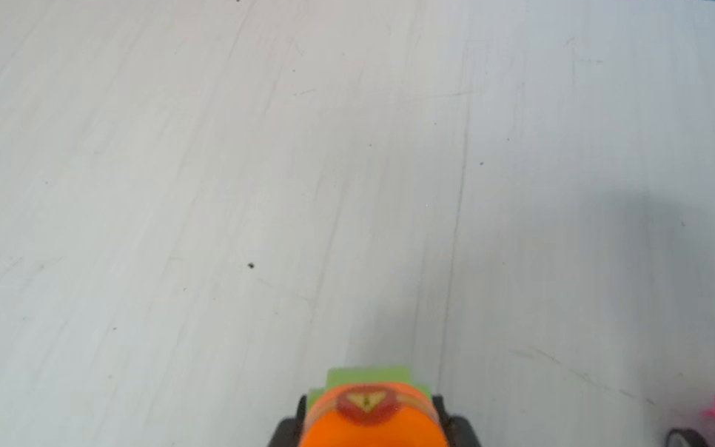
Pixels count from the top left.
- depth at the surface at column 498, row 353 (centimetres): 13.2
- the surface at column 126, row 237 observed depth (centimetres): 15.0
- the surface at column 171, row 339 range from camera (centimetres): 13.7
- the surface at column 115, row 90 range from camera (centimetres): 17.4
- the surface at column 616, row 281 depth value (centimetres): 13.8
